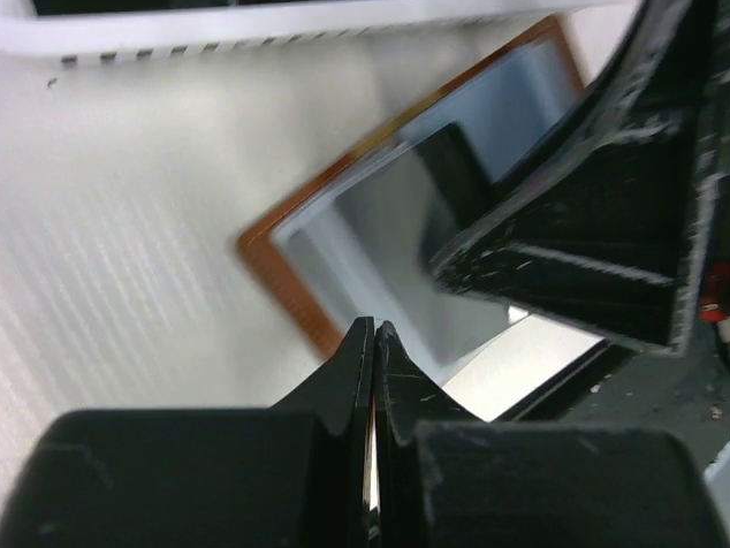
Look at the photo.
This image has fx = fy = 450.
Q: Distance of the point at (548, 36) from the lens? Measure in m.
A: about 0.203 meters
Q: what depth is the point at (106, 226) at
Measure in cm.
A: about 13.6 centimeters
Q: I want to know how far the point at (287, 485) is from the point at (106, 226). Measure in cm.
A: about 13.2 centimeters
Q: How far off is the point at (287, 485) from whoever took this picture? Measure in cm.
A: about 3.0 centimeters
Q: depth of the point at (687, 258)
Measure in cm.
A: about 10.8 centimeters
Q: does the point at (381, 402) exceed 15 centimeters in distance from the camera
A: no
